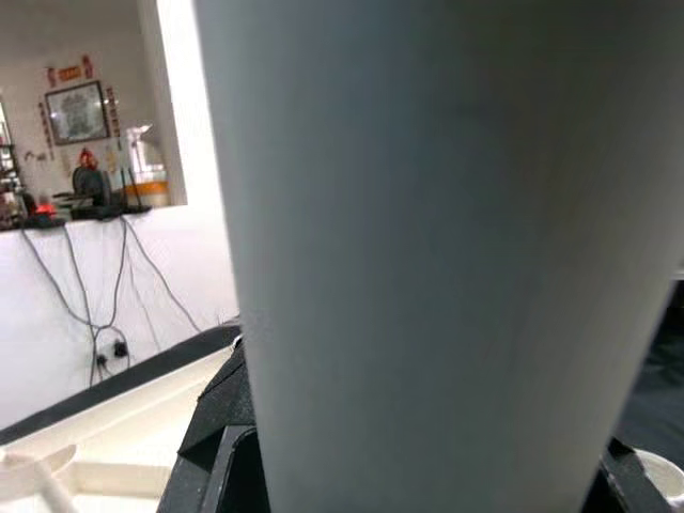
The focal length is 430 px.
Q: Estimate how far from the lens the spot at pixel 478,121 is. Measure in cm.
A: 4.0 cm
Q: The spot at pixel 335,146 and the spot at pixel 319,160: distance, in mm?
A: 2 mm
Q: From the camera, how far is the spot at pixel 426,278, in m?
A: 0.046 m
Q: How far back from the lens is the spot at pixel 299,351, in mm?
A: 55 mm
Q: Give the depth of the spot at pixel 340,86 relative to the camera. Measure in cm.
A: 4.2 cm
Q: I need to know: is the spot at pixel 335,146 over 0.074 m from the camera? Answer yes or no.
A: no
